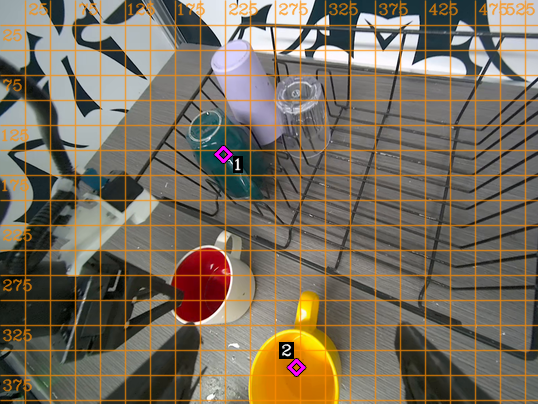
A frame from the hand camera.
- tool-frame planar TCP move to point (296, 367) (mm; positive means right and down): [1, 204]
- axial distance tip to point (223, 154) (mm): 223
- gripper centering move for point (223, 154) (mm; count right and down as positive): [-91, -11]
